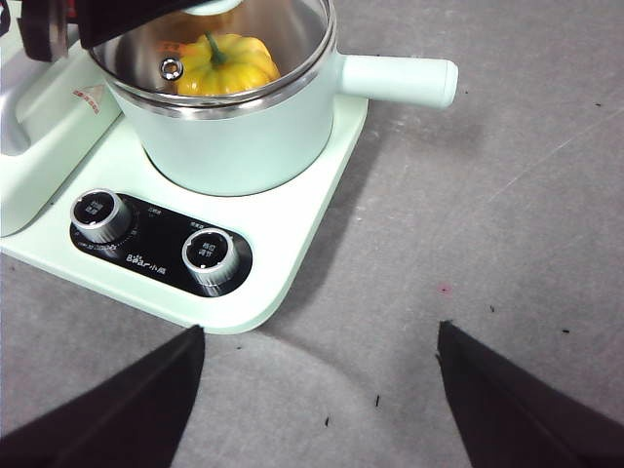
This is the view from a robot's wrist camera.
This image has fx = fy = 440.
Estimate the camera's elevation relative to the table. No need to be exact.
About 322 millimetres.

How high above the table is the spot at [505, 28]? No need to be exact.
About 0 millimetres.

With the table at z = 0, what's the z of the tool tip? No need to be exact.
About 200 millimetres.

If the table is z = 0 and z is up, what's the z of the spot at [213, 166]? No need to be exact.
About 88 millimetres.

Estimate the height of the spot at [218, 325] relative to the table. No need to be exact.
About 54 millimetres.

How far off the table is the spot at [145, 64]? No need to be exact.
About 106 millimetres.

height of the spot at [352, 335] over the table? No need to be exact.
About 0 millimetres.

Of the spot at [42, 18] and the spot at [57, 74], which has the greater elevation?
The spot at [42, 18].

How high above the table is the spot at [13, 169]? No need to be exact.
About 88 millimetres.

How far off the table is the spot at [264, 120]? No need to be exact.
About 123 millimetres.

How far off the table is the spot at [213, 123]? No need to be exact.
About 130 millimetres.

